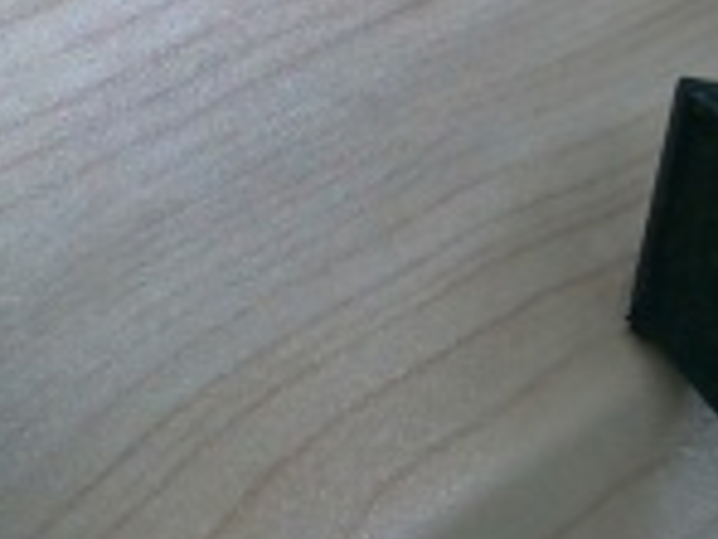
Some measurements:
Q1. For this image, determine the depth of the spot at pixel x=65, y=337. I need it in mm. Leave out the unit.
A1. 127

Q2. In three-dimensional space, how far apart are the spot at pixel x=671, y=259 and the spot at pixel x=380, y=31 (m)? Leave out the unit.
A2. 0.05

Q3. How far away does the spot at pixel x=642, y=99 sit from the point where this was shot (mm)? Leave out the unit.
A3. 154

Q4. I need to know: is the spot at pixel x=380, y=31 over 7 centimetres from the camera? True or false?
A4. True.

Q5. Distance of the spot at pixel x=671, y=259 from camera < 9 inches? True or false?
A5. True.

